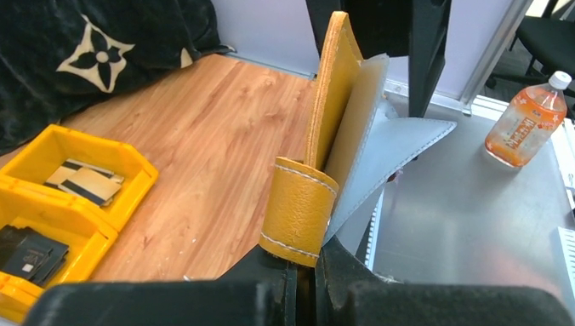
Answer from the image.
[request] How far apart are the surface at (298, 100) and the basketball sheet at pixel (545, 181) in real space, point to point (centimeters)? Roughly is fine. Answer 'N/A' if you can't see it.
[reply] N/A
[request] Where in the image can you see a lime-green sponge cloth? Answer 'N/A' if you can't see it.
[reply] N/A
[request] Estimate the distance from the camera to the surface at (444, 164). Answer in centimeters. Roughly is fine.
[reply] Approx. 74 cm.
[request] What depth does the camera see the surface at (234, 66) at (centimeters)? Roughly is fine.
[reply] Approx. 89 cm.
